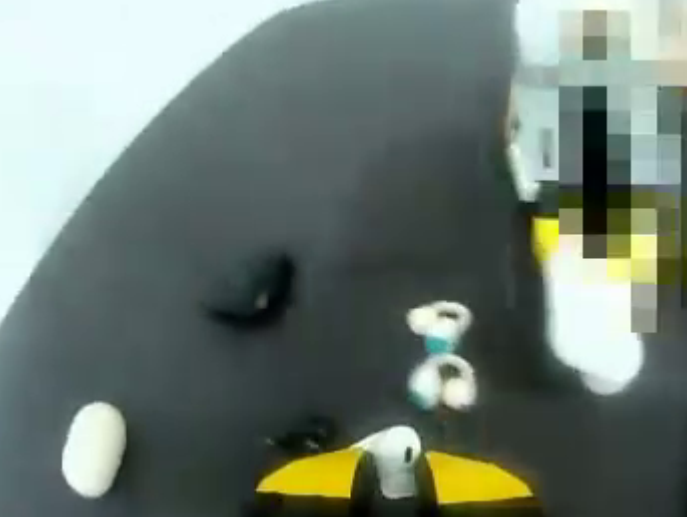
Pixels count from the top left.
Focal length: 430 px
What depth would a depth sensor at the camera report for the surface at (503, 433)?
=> 0.163 meters
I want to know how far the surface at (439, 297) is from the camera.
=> 0.218 meters
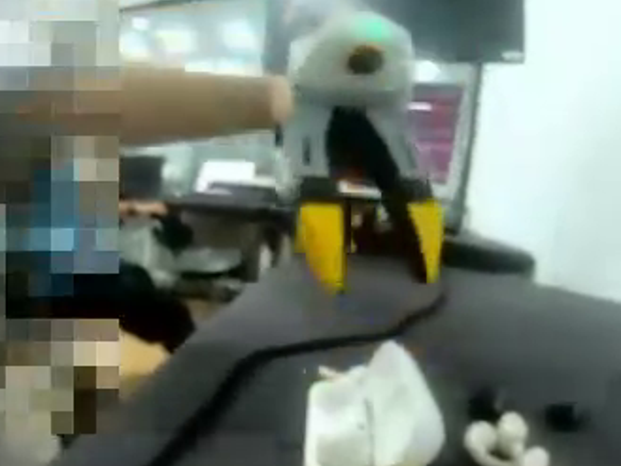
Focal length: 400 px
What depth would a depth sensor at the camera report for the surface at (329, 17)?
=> 0.215 meters
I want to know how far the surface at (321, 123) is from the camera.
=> 0.248 meters
